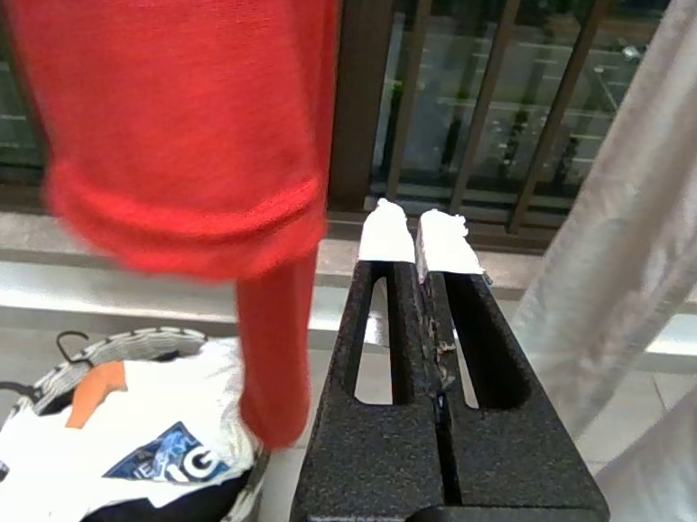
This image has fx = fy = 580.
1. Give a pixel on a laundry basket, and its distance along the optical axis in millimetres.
column 142, row 464, 788 millimetres
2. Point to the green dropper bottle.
This photo doesn't show any green dropper bottle.
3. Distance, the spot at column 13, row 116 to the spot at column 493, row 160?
My estimate is 924 millimetres.
